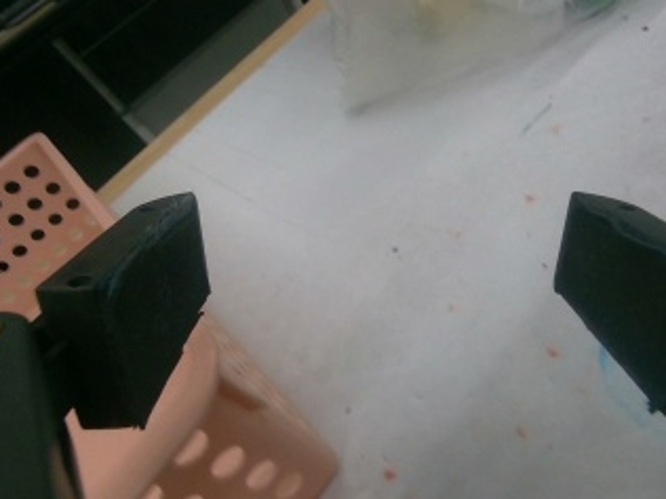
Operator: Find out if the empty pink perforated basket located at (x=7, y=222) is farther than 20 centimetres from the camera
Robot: Yes
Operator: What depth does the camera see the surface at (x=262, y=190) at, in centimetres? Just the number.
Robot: 29.3
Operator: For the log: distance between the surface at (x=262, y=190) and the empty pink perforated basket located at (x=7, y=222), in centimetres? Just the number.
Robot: 16.5
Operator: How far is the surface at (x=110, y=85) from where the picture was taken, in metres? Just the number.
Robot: 1.476
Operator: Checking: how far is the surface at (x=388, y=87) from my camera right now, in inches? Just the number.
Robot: 11.6
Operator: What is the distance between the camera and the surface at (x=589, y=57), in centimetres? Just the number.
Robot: 22.8
